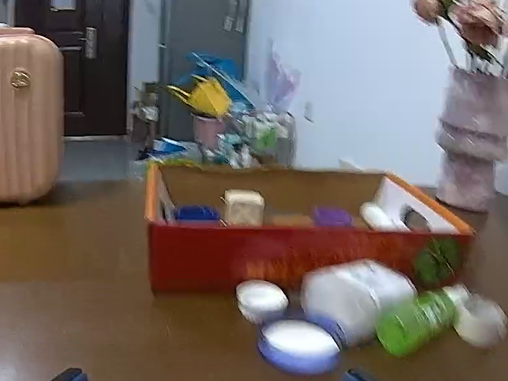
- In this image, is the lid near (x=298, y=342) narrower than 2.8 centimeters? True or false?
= False
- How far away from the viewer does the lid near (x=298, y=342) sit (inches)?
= 14
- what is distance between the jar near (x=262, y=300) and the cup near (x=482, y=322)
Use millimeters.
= 196
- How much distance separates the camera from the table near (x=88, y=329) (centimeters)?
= 38
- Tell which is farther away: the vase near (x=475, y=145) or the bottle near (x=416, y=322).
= vase
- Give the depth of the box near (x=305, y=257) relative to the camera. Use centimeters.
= 44
